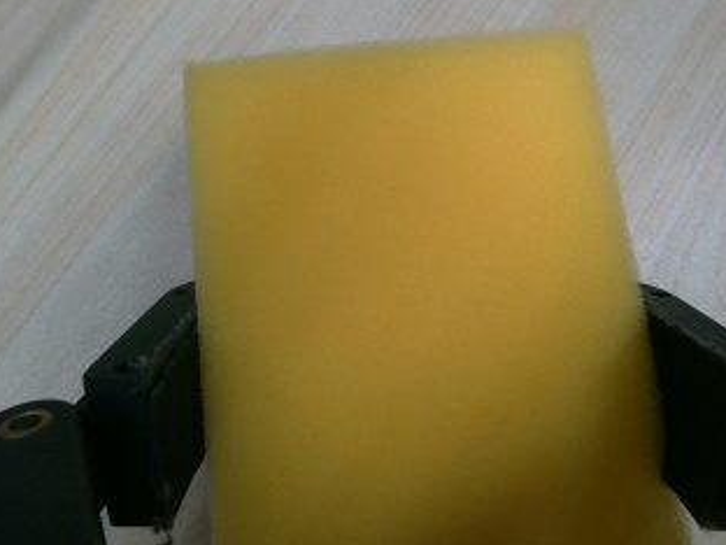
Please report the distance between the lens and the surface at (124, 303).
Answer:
Somewhere near 10.8 centimeters.
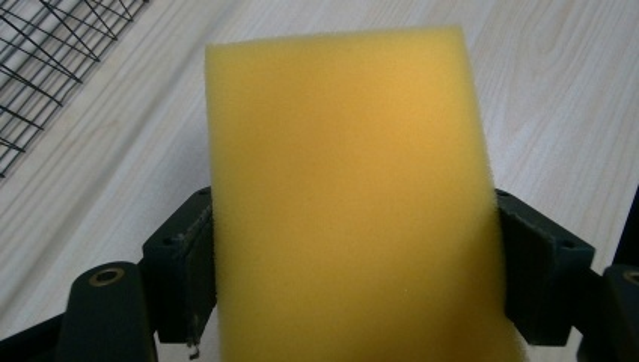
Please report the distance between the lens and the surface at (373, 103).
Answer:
Somewhere near 7.9 centimeters.
